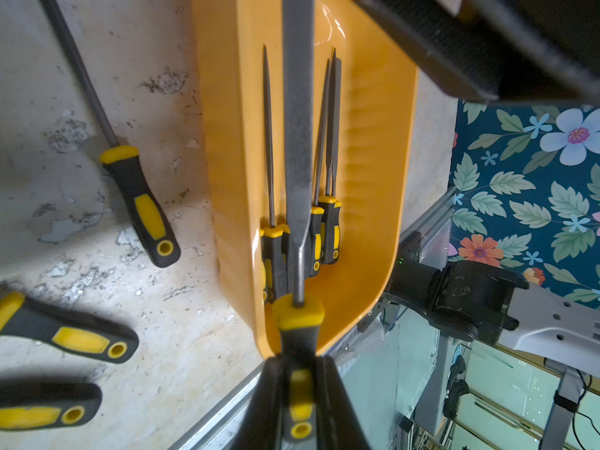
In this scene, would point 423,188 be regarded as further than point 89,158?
Yes

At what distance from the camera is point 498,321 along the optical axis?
259mm

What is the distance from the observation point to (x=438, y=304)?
1.013ft

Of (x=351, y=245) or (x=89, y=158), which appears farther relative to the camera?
(x=351, y=245)

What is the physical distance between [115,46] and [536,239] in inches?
27.43

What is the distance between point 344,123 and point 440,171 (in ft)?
1.14

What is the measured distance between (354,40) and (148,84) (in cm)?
16.5

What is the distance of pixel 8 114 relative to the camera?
10.2 cm

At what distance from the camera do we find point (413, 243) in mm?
436

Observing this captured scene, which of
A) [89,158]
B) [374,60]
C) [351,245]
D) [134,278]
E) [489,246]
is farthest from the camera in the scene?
[489,246]

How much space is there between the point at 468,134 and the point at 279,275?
1.772 feet

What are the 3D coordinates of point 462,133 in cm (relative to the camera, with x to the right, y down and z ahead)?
(34.5, -18.2, 53.0)

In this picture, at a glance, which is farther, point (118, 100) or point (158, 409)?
point (158, 409)

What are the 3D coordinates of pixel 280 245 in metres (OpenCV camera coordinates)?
(-0.015, 0.015, 0.191)

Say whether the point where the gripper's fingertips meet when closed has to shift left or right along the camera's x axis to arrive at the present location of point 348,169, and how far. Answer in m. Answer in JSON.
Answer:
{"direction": "right", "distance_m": 0.045}

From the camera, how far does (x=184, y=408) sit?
18.9 cm

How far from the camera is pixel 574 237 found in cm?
46.4

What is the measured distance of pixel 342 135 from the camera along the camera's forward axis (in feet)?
0.77

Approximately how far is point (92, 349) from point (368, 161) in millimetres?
222

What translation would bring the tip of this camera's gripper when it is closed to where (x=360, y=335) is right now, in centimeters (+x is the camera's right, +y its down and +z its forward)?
(8.4, 9.4, 25.7)

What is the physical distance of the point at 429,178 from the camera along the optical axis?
0.45 meters

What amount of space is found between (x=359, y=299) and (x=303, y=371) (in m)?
0.14

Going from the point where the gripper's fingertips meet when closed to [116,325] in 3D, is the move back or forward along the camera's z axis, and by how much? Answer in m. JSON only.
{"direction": "forward", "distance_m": 0.047}

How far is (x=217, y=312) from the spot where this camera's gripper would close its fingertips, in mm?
115

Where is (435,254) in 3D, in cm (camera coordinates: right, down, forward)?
(30.5, 6.3, 55.9)

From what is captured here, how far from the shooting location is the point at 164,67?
5.32 inches

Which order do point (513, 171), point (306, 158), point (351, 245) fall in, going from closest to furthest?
point (306, 158)
point (351, 245)
point (513, 171)
